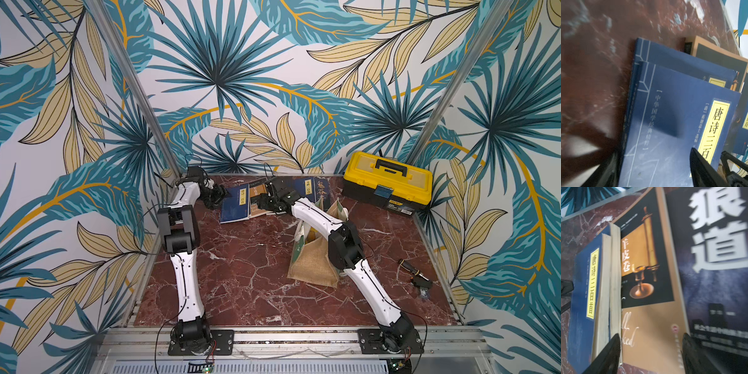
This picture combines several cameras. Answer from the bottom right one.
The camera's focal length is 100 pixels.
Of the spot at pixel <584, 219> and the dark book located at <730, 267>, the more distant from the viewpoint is the spot at pixel <584, 219>.
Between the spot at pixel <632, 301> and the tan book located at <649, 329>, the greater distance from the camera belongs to the spot at pixel <632, 301>.
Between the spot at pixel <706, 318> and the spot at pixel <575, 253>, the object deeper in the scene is the spot at pixel <575, 253>.
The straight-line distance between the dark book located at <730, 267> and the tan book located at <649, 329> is 3.9 inches.
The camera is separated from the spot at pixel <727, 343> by 3.8 inches.
